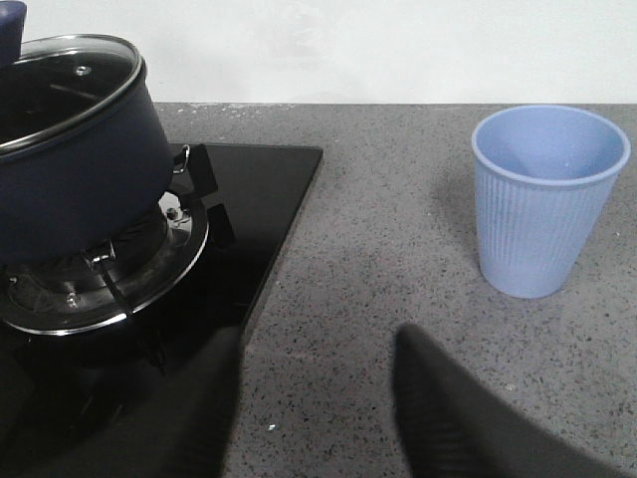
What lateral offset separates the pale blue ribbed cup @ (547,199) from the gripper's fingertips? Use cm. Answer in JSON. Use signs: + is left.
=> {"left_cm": -11.7}
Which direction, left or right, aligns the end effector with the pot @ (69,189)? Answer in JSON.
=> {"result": "left"}
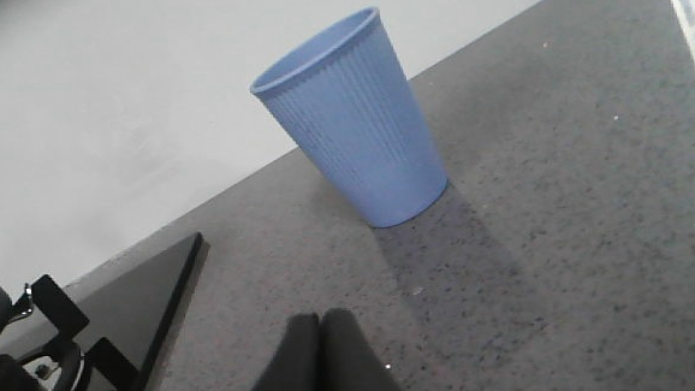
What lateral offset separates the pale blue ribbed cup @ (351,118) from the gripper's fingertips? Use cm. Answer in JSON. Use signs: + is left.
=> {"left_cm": -1.2}
